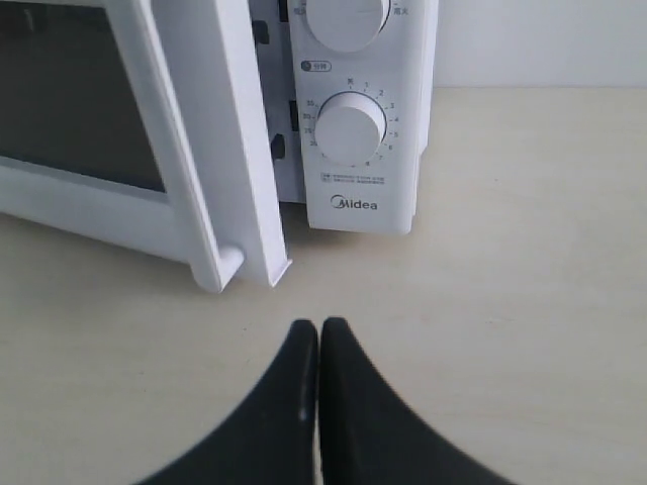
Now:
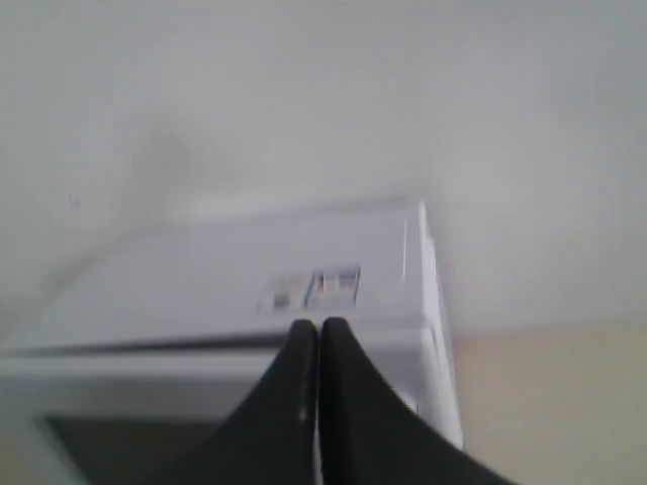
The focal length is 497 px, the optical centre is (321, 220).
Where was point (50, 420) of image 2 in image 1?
out of view
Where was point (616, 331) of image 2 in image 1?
[622, 75]
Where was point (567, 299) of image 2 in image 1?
[580, 24]
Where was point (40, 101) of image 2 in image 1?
out of view
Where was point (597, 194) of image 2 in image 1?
out of view
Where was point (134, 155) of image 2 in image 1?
out of view
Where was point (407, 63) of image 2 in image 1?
out of view
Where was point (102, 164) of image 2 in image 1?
out of view
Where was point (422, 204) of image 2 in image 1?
out of view
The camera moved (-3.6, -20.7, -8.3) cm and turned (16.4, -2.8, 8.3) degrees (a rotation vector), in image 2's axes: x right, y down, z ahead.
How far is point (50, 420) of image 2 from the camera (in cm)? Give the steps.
Same point in image 1: out of view, so can't triangulate
Depth by eye ≈ 47.7 cm
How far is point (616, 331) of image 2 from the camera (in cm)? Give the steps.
Same point in image 1: (622, 75)
Lens distortion: small
Without the rotation = (622, 75) rotated by (-16.4, 2.8, -8.3) degrees = (625, 177)
Disparity in y = 177 - 331 = -154 px
Pixels from centre = 177 - 220 = -43 px
Depth = (focal length * move down - pixels from centre * move ahead) / disparity = (497 * (-20.7) - (-43) * (-8.3)) / (-154) = (-10287.9 - 356.9) / (-154) = -10644.8 / (-154) = 69.1 cm
